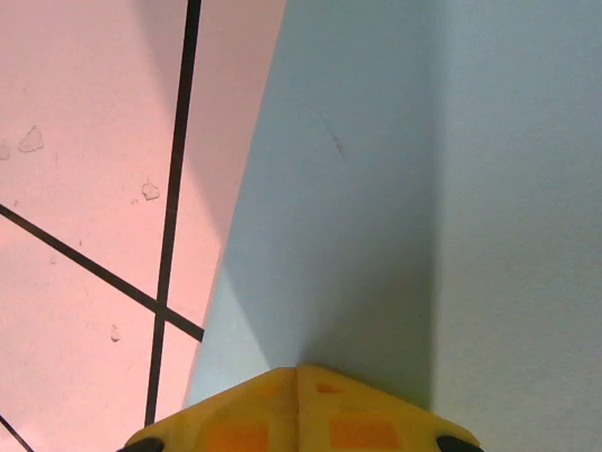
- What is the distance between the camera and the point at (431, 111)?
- 7 cm
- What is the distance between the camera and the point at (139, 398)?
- 13 cm
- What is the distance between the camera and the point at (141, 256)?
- 12 cm
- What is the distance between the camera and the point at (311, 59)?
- 8 cm
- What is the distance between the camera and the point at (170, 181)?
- 11 cm
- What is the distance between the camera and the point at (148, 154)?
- 11 cm
